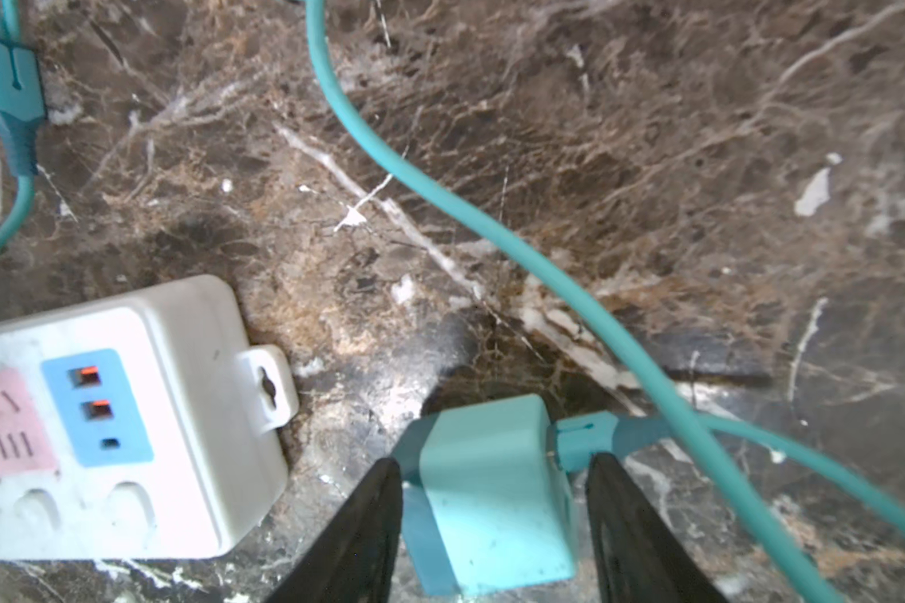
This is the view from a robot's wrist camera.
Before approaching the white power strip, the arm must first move 111 mm left and 2 mm up.
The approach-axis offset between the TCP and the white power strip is 19 mm.
